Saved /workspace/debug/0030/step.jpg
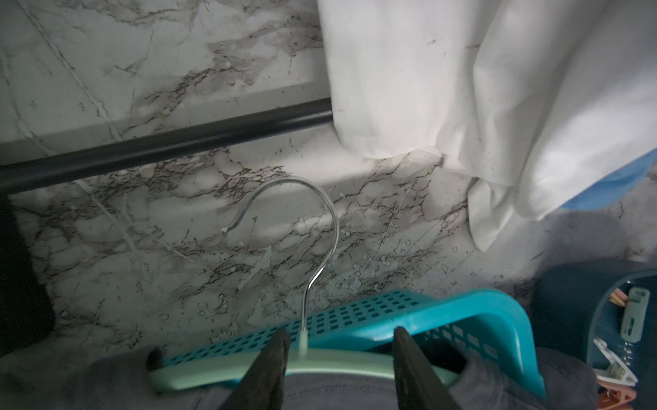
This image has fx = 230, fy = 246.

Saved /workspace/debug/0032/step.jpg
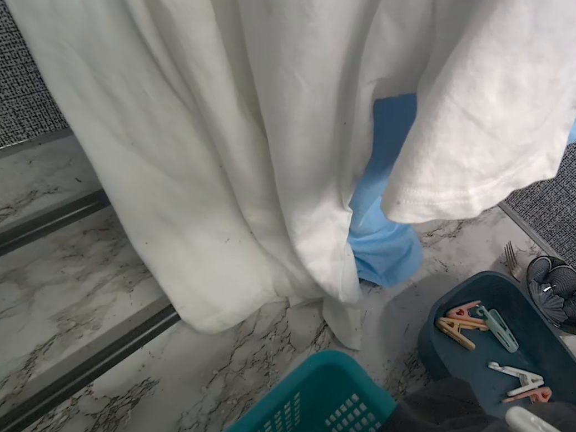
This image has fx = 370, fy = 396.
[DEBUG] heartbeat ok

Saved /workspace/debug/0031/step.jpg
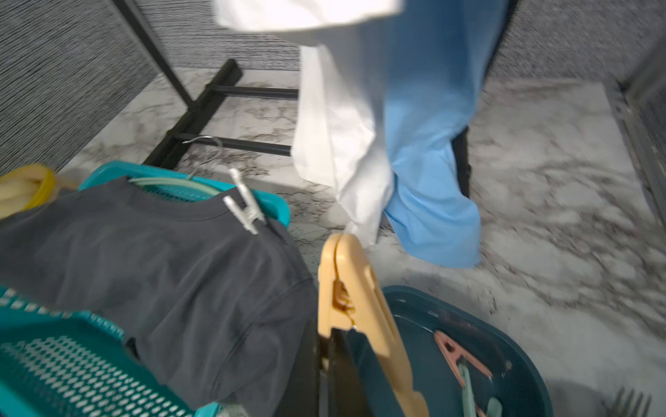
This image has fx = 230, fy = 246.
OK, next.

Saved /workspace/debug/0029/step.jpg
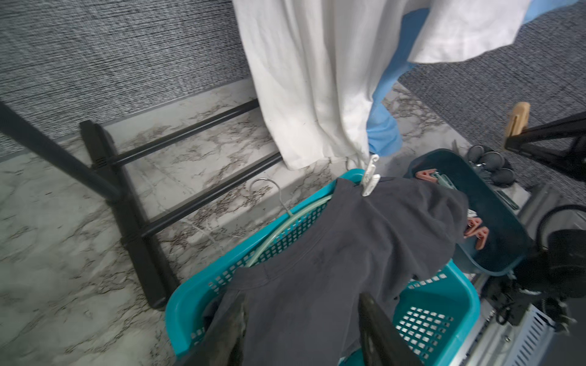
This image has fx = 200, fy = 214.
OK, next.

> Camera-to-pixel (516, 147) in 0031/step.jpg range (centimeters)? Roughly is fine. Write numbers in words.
thirty-nine centimetres
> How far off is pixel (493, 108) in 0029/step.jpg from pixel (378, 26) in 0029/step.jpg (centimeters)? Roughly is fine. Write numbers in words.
fifty-three centimetres
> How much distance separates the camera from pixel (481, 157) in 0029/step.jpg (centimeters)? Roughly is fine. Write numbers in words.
fifty-one centimetres
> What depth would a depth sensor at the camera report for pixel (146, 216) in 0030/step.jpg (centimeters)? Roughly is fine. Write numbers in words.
twenty centimetres
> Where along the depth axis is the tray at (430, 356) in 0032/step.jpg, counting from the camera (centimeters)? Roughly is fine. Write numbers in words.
forty centimetres
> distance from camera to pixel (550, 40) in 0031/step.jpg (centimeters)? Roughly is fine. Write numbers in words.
forty-four centimetres
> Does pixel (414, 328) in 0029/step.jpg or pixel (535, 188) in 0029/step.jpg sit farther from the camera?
pixel (535, 188) in 0029/step.jpg
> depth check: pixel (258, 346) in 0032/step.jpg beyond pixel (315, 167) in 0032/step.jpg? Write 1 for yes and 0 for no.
1
